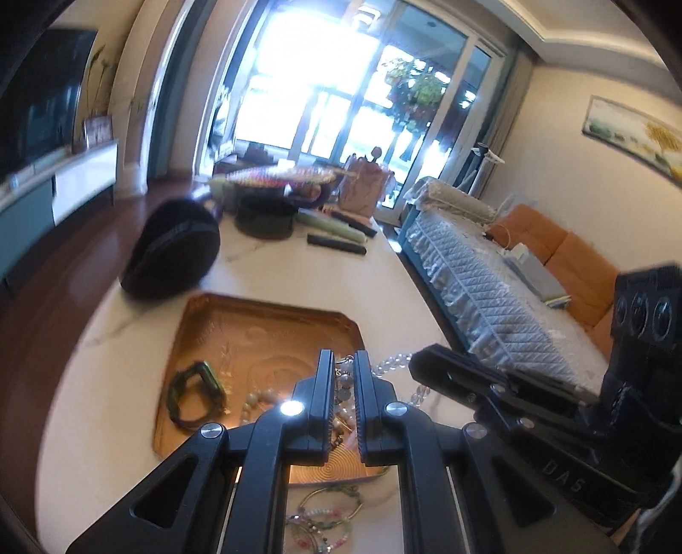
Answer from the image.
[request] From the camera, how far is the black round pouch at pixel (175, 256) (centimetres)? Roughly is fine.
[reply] 27 cm.
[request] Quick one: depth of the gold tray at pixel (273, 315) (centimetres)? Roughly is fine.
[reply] 38 cm.
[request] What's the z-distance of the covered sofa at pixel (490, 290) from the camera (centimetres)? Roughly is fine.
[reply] 102 cm.
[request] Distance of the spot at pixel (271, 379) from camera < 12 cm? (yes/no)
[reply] No.
